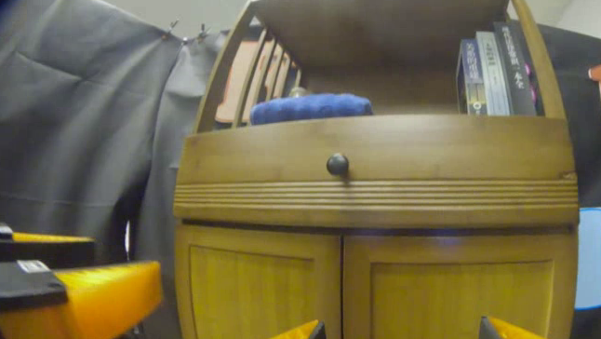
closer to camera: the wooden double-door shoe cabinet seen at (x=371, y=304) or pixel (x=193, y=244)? The wooden double-door shoe cabinet seen at (x=371, y=304).
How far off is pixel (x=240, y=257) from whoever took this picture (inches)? 14.1 in.
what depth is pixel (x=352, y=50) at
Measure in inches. 29.9 in.
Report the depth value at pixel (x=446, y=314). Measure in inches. 9.8 in.
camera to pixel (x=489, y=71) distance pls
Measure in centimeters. 43.2 cm.
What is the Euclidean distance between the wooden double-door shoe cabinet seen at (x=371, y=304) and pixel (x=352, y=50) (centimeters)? 71.8 cm.
